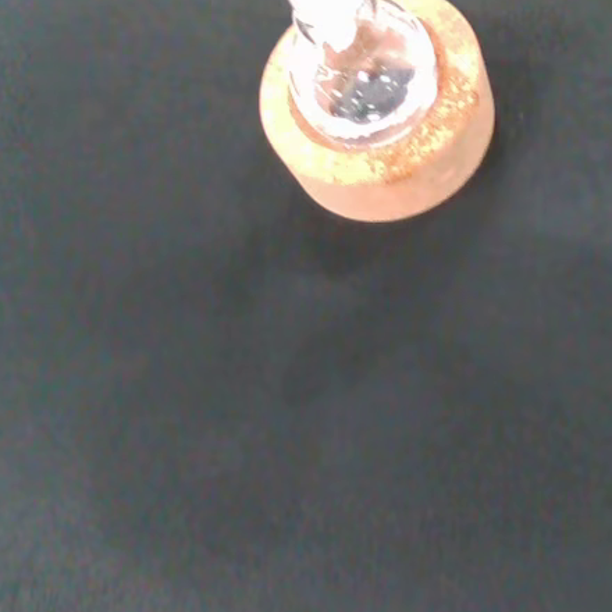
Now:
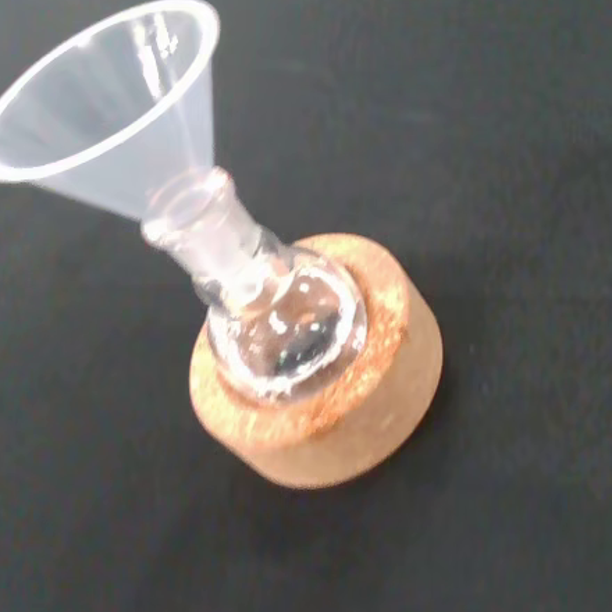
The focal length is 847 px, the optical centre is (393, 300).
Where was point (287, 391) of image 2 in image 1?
[364, 137]
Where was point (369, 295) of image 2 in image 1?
[441, 54]
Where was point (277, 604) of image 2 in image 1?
[336, 314]
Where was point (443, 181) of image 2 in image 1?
out of view
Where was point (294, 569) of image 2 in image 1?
[351, 288]
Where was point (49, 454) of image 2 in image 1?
[91, 157]
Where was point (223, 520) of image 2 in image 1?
[281, 241]
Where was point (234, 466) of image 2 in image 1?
[288, 194]
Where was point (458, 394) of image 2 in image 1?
[505, 156]
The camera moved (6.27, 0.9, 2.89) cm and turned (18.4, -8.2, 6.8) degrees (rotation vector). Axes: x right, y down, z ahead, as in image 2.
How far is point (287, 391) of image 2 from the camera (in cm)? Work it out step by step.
In image 1: (364, 137)
Lens distortion: small
Without the rotation = (364, 137) rotated by (-18.4, 8.2, -6.8) degrees = (483, 409)
Disparity in x = 483 - 287 = 196 px
Pixels from centre = 483 - 393 = 90 px
Depth = (focal length × move right - pixels from centre × move ahead) / disparity = (847 × 6.27 - 90 × 2.89) / 196 = (5310.69 - 260.1) / 196 = 5050.59 / 196 = 25.8 cm
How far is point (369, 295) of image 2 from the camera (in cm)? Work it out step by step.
In image 1: (441, 54)
Lens distortion: small
Without the rotation = (441, 54) rotated by (-18.4, 8.2, -6.8) degrees = (548, 320)
Disparity in x = 548 - 369 = 179 px
Pixels from centre = 548 - 393 = 155 px
Depth = (focal length × move right - pixels from centre × move ahead) / disparity = (847 × 6.27 - 155 × 2.89) / 179 = (5310.69 - 447.95) / 179 = 4862.74 / 179 = 27.2 cm
